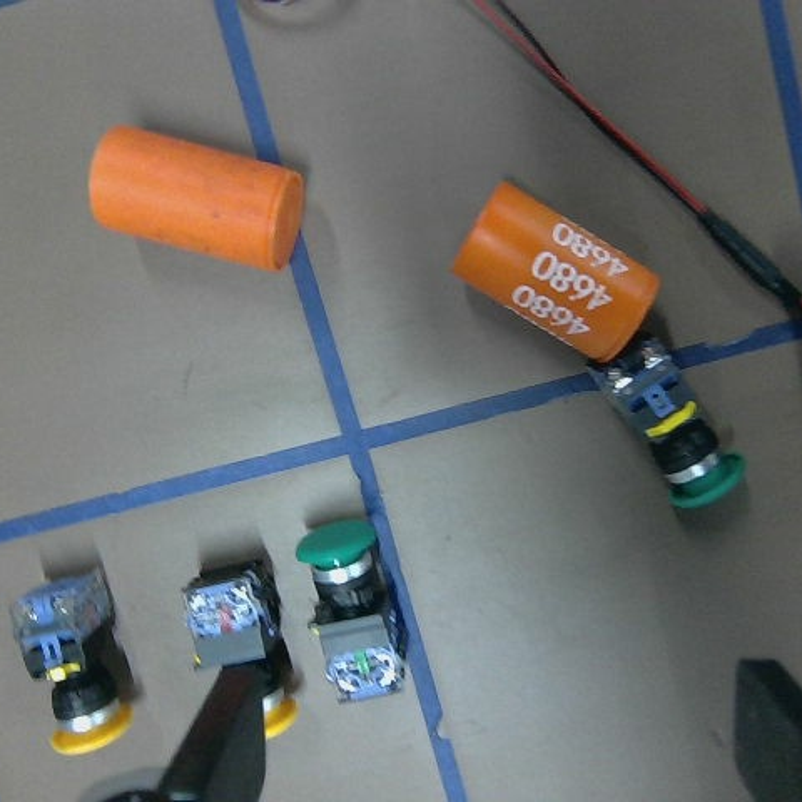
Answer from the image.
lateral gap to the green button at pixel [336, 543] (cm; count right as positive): -5.8
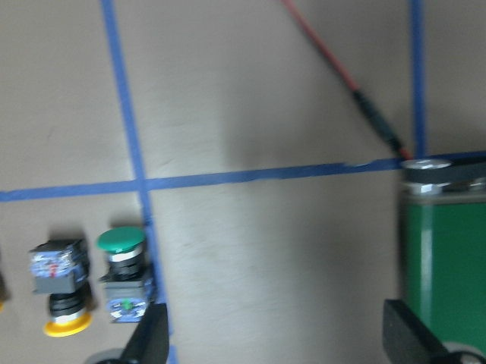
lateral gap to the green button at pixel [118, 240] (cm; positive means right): -11.6
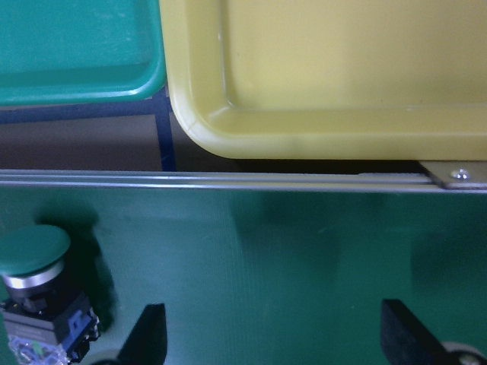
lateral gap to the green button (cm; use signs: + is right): -12.4
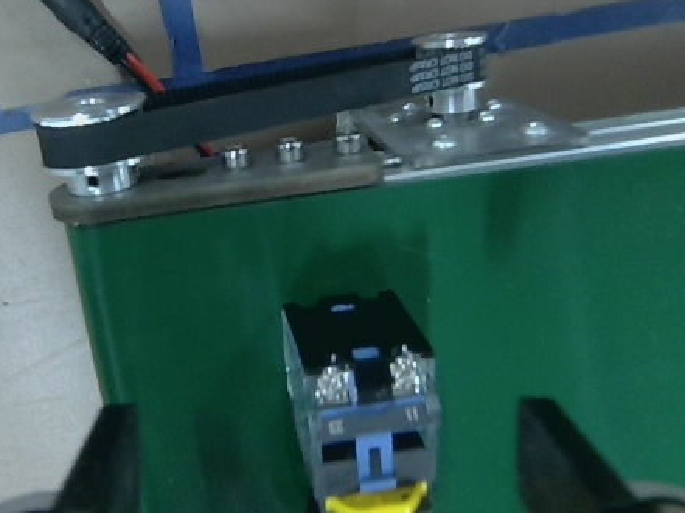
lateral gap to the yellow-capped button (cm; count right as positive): 0.9
